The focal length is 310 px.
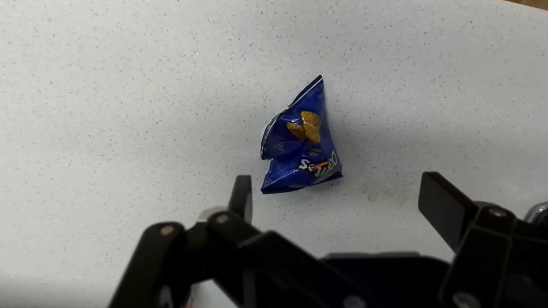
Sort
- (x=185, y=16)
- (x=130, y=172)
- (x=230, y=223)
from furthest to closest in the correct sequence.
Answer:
(x=130, y=172)
(x=185, y=16)
(x=230, y=223)

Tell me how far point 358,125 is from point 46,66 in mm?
411

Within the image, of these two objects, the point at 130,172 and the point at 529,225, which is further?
the point at 130,172

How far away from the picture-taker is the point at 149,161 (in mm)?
446

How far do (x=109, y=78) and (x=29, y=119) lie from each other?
12.6 centimetres

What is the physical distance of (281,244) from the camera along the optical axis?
9.3 centimetres

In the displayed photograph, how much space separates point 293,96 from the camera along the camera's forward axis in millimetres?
418

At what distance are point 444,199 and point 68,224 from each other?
526 millimetres

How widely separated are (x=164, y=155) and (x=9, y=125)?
0.668ft

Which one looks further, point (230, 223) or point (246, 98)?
point (246, 98)

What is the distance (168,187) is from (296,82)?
9.41 inches

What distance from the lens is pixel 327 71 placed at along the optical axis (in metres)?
0.407

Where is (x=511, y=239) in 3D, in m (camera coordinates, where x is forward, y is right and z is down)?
(0.097, 0.073, 0.026)

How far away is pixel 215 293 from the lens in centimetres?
53.5

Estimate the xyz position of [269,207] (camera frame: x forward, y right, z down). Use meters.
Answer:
(0.479, -0.009, 0.081)

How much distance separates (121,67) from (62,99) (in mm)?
92

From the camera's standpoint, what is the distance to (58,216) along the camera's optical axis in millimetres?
474

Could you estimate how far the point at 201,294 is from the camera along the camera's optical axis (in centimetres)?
53.7

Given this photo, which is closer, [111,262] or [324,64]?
[324,64]

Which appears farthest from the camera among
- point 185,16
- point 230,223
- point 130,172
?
point 130,172

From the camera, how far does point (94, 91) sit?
0.406 m

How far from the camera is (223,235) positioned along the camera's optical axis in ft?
0.348

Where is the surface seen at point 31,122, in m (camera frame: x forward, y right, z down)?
(0.419, -0.325, -0.043)
